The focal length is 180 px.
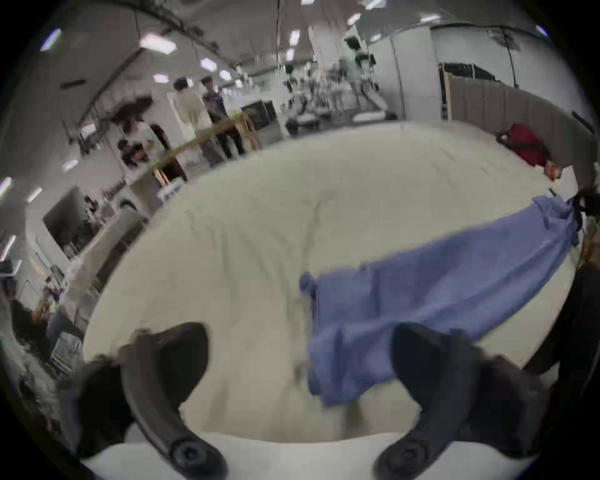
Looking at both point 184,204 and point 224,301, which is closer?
point 224,301

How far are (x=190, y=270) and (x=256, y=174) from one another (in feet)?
1.597

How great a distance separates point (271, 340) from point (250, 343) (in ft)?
0.100

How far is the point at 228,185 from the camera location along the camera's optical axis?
0.722m

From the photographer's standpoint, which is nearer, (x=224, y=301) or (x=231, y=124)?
(x=224, y=301)

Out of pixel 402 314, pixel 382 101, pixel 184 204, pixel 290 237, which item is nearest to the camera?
pixel 402 314

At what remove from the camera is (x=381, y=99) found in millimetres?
1803

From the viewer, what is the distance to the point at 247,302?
0.250 m

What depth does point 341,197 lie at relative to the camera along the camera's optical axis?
1.212ft

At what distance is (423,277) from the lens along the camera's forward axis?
139 mm

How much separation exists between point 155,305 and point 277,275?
1.019 ft

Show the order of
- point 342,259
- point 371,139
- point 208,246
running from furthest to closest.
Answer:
point 371,139 > point 208,246 > point 342,259

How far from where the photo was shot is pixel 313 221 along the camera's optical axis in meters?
0.339

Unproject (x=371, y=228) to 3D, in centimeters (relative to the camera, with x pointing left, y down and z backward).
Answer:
(-11.8, -2.0, -27.9)

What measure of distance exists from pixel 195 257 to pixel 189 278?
0.231 feet

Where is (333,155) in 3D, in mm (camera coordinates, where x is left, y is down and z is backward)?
(-119, -308, -589)

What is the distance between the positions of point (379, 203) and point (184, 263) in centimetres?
46.2

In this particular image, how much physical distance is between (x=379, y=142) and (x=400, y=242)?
548 millimetres

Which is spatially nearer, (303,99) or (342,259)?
(342,259)

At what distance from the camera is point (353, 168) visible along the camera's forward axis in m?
0.463

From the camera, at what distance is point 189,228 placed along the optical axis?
52.6cm

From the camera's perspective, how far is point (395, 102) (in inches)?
97.60

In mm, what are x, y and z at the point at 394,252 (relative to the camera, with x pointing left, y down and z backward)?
(-135, 17, -232)
